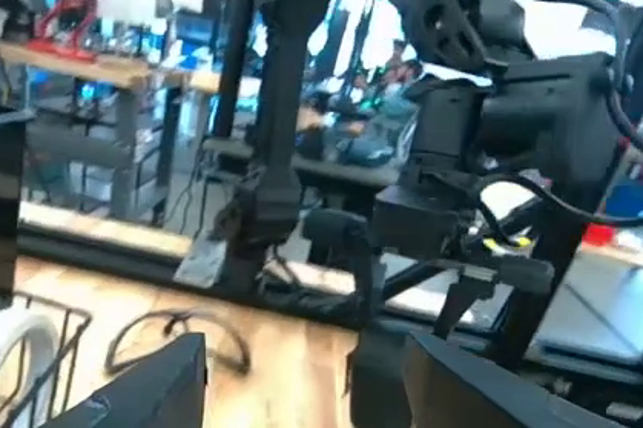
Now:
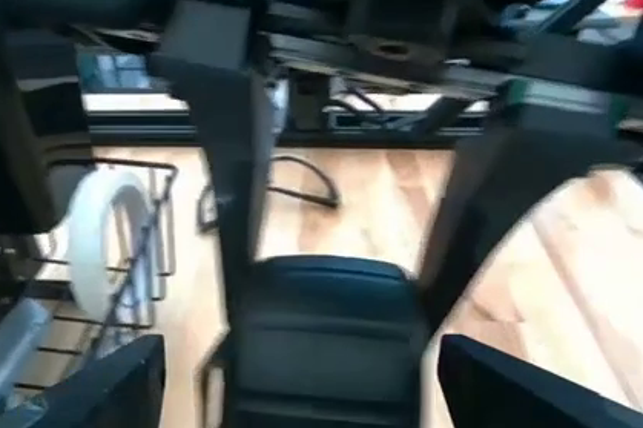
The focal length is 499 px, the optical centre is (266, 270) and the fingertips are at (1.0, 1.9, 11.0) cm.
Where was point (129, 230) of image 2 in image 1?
[28, 368]
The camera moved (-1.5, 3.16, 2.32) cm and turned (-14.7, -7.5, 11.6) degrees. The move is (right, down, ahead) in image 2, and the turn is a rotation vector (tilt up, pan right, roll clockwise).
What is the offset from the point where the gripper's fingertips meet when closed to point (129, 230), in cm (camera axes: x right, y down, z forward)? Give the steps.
Same point in image 1: (28, 368)
Lens distortion: small
With the camera's turn undone = (28, 368) rotated by (14.7, 7.5, -11.6) degrees = (119, 274)
Shift in y = 274 − 230 = 44 px
Pixels from centre = 274 − 270 = 4 px
Depth = (focal length × move down − pixels from centre × move ahead) ÷ shift = (499 × 3.16 − 4 × 2.32) ÷ 44 = (1576.84 − 9.28) ÷ 44 = 1567.56 ÷ 44 = 35.6 cm
Right of the camera = (x − centre x) × depth ÷ focal length = (129 − 266) × 35.6 ÷ 499 = -9.8 cm
Down from the camera = (y − centre y) × depth ÷ focal length = (230 − 270) × 35.6 ÷ 499 = -2.9 cm
From the fingertips = (right, down, depth) − fingertips = (-9.8, -2.9, 35.6) − (1.0, 1.9, 11.0) = (-10.8, -4.8, 24.6) cm
Between the fingers? no
